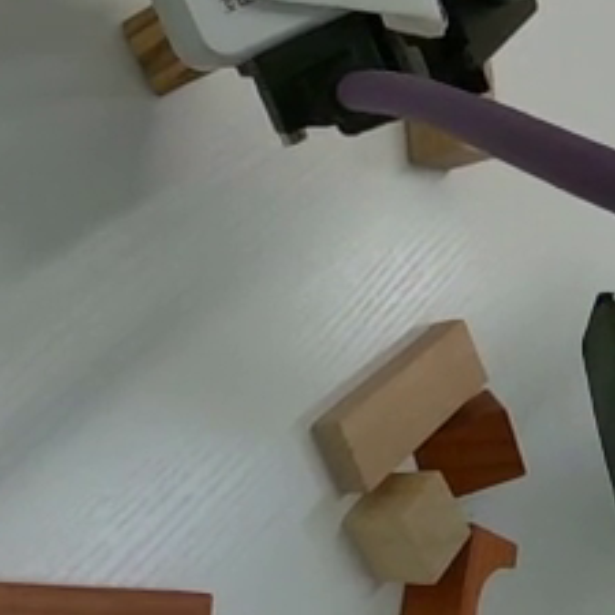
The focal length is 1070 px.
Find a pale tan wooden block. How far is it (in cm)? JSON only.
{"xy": [435, 373], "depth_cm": 43.4}
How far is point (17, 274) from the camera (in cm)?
32.8
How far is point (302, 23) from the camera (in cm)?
18.9
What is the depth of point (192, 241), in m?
0.38
